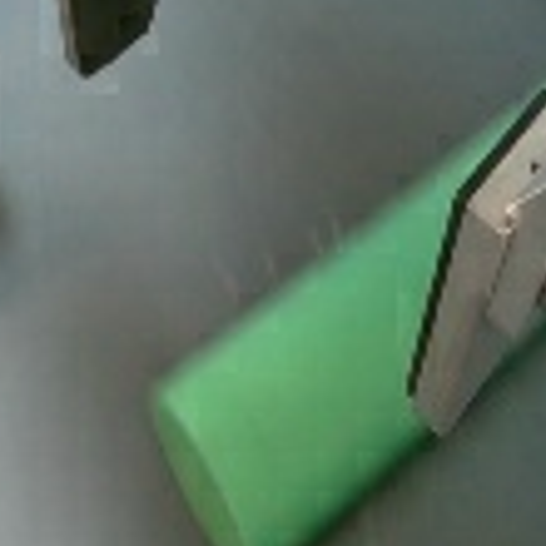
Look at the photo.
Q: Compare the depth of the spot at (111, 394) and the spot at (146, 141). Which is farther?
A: From the camera's viewpoint, the farther of the spot at (111, 394) and the spot at (146, 141) is the spot at (146, 141).
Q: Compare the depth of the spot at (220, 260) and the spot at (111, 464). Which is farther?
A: From the camera's viewpoint, the farther of the spot at (220, 260) and the spot at (111, 464) is the spot at (220, 260).
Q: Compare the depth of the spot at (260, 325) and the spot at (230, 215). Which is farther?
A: From the camera's viewpoint, the farther of the spot at (260, 325) and the spot at (230, 215) is the spot at (230, 215).
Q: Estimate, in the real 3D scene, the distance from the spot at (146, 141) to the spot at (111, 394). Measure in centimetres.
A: distance from the spot at (146, 141) to the spot at (111, 394) is roughly 6.8 cm
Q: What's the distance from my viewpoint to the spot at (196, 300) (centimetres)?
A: Relative to the camera, the spot at (196, 300) sits at a depth of 22.1 cm.
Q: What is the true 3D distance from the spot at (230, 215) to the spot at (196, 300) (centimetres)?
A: The straight-line distance between the spot at (230, 215) and the spot at (196, 300) is 2.5 cm.
